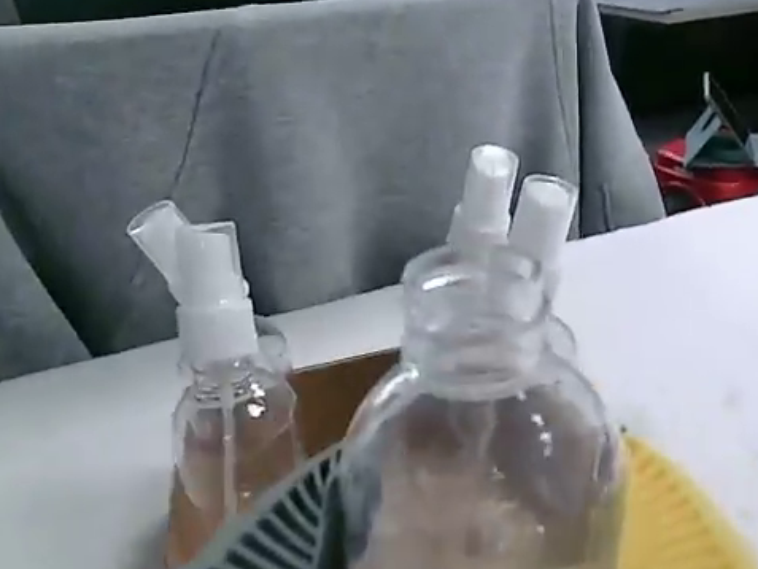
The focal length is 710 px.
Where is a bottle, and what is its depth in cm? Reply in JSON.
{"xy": [480, 472], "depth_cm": 9.8}
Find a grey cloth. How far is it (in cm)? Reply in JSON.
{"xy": [318, 123], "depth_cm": 44.5}
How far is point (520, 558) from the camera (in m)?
0.10
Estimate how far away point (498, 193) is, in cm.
25.8
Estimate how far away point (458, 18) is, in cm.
47.4
